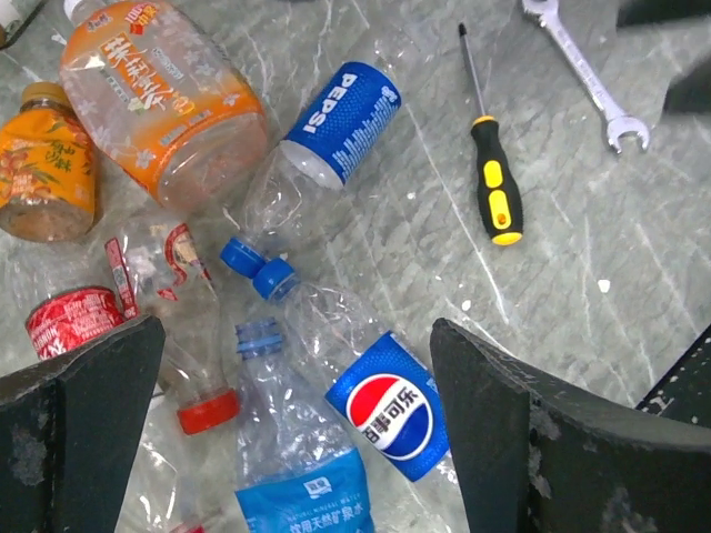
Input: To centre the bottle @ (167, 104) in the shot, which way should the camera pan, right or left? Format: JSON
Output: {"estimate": "left"}
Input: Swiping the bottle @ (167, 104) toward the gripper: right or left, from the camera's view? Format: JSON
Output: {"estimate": "right"}
